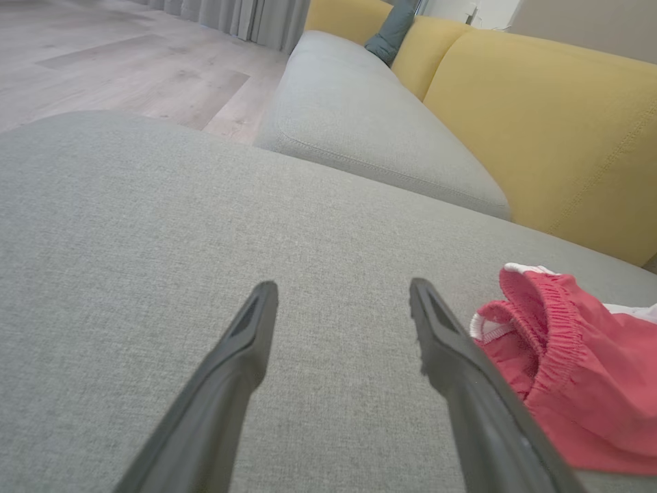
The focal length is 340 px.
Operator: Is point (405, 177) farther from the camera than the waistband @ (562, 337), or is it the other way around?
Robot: Point (405, 177)
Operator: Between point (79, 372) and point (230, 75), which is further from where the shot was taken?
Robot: Point (230, 75)
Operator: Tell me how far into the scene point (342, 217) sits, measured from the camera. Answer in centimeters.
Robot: 33.3 cm
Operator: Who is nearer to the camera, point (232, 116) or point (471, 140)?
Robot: Point (471, 140)
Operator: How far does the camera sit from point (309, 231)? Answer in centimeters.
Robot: 29.8 cm
